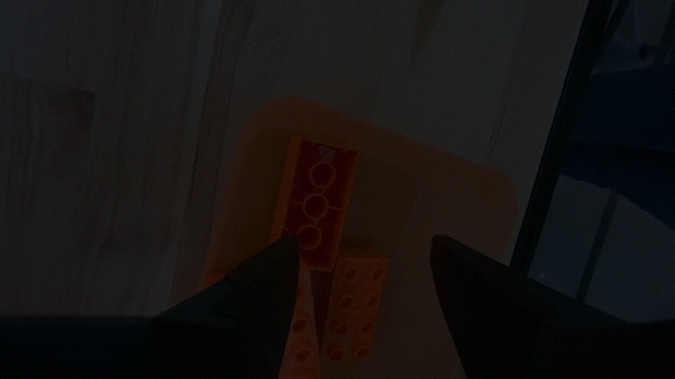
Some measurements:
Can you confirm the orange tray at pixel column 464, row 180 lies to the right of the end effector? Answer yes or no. yes
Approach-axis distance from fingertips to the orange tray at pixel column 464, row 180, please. about 125 millimetres
